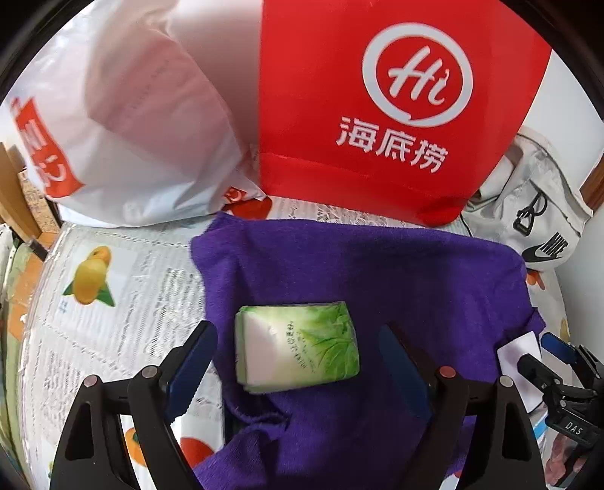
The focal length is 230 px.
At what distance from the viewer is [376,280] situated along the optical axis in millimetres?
194

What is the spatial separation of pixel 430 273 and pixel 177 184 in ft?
0.803

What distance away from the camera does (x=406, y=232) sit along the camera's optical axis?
187mm

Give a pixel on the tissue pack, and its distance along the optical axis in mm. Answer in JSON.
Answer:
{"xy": [296, 349], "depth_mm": 134}

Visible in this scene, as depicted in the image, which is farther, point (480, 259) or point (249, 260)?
point (480, 259)

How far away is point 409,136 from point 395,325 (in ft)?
0.476

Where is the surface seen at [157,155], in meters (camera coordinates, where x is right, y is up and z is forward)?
(-0.097, 0.073, 0.127)

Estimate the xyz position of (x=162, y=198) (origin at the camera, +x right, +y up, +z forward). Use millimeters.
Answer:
(-111, 52, 161)

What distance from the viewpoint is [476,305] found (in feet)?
0.637

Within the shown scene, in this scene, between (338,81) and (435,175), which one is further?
(435,175)

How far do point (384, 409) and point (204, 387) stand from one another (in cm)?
13.3

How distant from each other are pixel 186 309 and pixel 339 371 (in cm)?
12.4

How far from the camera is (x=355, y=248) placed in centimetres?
18.5

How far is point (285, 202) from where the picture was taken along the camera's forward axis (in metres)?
0.236

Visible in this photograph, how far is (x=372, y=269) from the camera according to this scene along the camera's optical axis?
195 millimetres

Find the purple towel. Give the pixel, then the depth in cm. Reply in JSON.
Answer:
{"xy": [396, 271], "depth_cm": 20.1}

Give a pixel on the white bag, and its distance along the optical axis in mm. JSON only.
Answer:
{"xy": [125, 124], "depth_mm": 89}

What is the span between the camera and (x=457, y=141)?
0.458 feet

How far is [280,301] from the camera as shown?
0.173m

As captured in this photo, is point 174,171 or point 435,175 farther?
point 435,175
